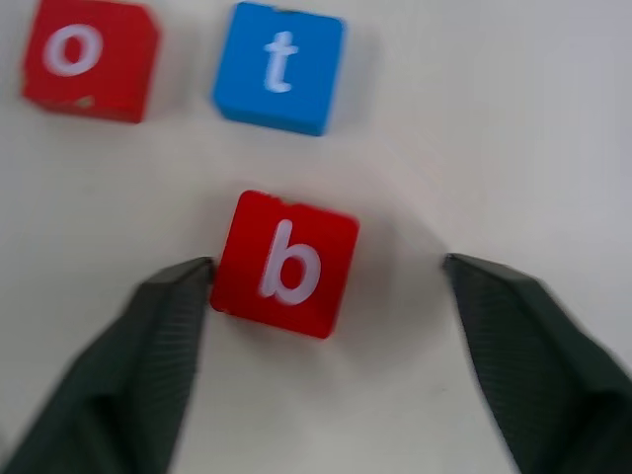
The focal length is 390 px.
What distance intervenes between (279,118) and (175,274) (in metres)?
0.046

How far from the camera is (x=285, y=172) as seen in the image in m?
0.107

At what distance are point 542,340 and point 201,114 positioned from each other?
9.6 cm

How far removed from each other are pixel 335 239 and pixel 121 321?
50mm

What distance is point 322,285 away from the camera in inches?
3.75

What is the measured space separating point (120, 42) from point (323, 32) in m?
0.051

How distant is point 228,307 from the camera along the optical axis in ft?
0.311

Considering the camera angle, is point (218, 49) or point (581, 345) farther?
point (218, 49)

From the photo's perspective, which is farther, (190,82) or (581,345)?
(190,82)

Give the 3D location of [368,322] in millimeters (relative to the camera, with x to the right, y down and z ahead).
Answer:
(15, 23, 104)

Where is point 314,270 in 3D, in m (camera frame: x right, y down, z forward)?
(0.001, 0.008, 0.095)

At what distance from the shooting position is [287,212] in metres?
0.096

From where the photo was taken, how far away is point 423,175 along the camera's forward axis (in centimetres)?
10.8

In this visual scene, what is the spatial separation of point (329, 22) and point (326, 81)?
1.6 cm

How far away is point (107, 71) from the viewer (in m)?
0.095

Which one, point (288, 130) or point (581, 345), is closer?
point (581, 345)

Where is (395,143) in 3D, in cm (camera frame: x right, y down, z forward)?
(2.4, -2.6, 10.8)

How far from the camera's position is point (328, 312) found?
3.74 inches

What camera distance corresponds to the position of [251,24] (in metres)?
0.098

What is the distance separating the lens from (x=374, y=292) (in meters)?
0.105

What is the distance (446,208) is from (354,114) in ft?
0.121
